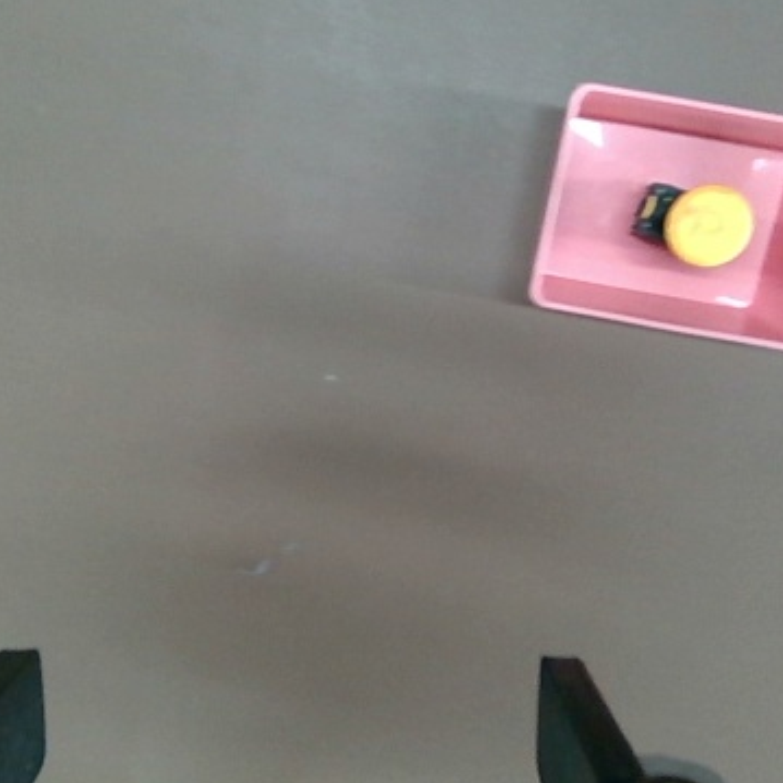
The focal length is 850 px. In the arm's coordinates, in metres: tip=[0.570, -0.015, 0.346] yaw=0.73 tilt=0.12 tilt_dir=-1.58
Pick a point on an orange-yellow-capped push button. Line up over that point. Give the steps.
Orange-yellow-capped push button: pixel (712, 230)
Going straight down, the gripper lands at: (379, 347)
Error right in the picture ≈ 0.163 m
Error up in the picture ≈ 0.073 m
Picture right, in the arm's axes = (cos(yaw), sin(yaw)) = (cos(0.73), sin(0.73)) = (0.745, 0.667)
Picture up, in the arm's axes = (-sin(yaw), cos(yaw)) = (-0.667, 0.745)
Move = error right * picture right + error up * picture up = 0.163 * (0.745, 0.667) + 0.073 * (-0.667, 0.745) = (0.073, 0.163) m
Goal = tip + move = (0.570, -0.015) + (0.073, 0.163) = (0.643, 0.148) m
Distance to move = sqrt(0.073^2 + 0.163^2) = 0.179 m
Already lined up (within 0.02 m)? 0.179 >= 0.02, so no
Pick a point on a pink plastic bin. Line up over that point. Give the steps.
Pink plastic bin: pixel (579, 214)
Going straight down, the gripper lands at: (379, 347)
Error right in the picture ≈ 0.115 m
Error up in the picture ≈ 0.079 m
Picture right, in the arm's axes = (cos(yaw), sin(yaw)) = (cos(0.73), sin(0.73)) = (0.745, 0.667)
Picture up, in the arm's axes = (-sin(yaw), cos(yaw)) = (-0.667, 0.745)
Move = error right * picture right + error up * picture up = 0.115 * (0.745, 0.667) + 0.079 * (-0.667, 0.745) = (0.033, 0.136) m
Goal = tip + move = (0.570, -0.015) + (0.033, 0.136) = (0.603, 0.121) m
Distance to move = sqrt(0.033^2 + 0.136^2) = 0.140 m
Already lined up (within 0.02 m)? 0.140 >= 0.02, so no
